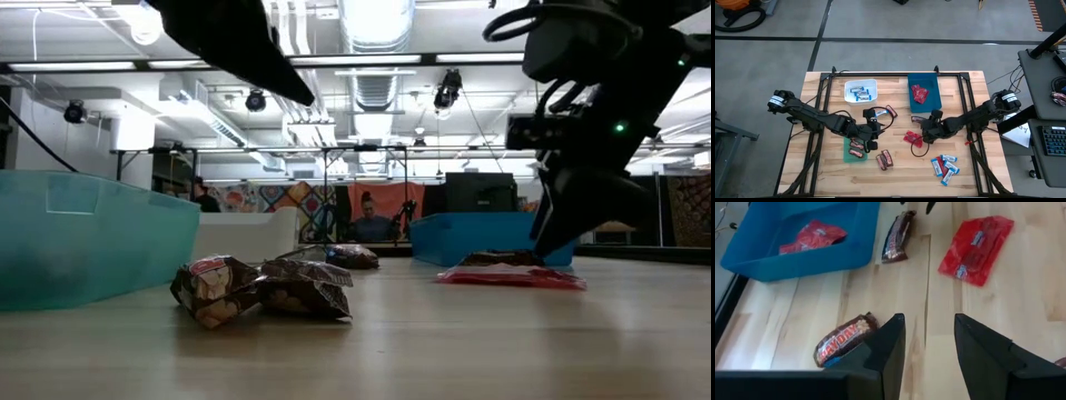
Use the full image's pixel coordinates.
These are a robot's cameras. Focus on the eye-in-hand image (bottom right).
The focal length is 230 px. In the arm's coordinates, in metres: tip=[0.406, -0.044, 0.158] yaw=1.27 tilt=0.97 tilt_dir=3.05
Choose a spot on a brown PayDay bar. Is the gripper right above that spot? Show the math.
Brown PayDay bar: pixel (844, 339)
Going straight down, the gripper lands at: (964, 383)
Gap right in the picture ~ -0.135 m
Gap up in the picture ~ 0.052 m
Picture right, in the arm's axes = (cos(yaw), sin(yaw)) = (cos(1.27), sin(1.27)) = (0.296, 0.955)
Picture up, in the arm's axes = (-sin(yaw), cos(yaw)) = (-0.955, 0.296)
Move = gap right * picture right + gap up * picture up = -0.135 * (0.296, 0.955) + 0.052 * (-0.955, 0.296) = (-0.090, -0.114) m
New position = tip + move = (0.406, -0.044) + (-0.090, -0.114) = (0.316, -0.158) m
Distance to move = sqrt((-0.090)**2 + (-0.114)**2) = 0.145 m
Lined up (within 0.02 m)? 0.145 >= 0.02, so no
